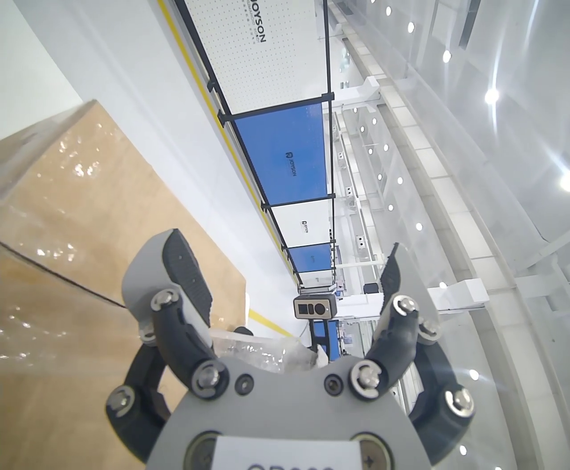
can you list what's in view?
there's a two-fingered gripper, a shiny tan surface, some clear plastic, blue and white panels, yellow floor lines and lots of ceiling lights.

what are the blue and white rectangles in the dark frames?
they're panels that make up a long partition or fence.

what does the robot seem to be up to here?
it looks like the gripper is handling something in clear plastic, though the exact task isn't clear.

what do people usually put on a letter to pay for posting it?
a postage stamp

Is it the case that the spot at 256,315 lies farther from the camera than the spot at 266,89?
Yes.

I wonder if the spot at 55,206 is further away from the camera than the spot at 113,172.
No.

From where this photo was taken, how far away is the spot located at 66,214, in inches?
About 4.5 in.

